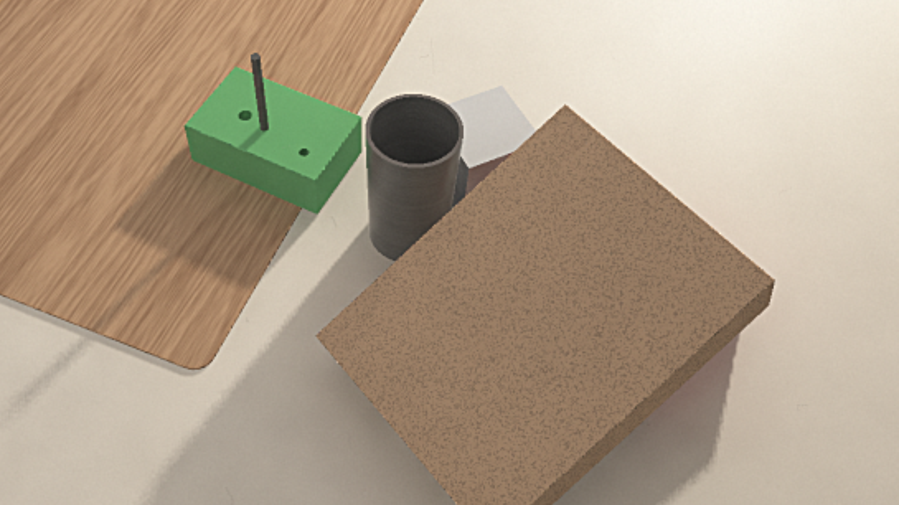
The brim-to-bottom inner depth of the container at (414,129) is 8.3 cm.
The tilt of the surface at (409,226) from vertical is 2 deg.
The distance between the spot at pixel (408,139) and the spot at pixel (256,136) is 9.2 cm.
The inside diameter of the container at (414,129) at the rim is 4.6 cm.
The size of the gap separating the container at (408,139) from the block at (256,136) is 2.8 cm.
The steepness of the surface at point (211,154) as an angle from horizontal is 90 deg.
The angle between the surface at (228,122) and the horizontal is 0 deg.
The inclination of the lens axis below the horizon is 55 deg.
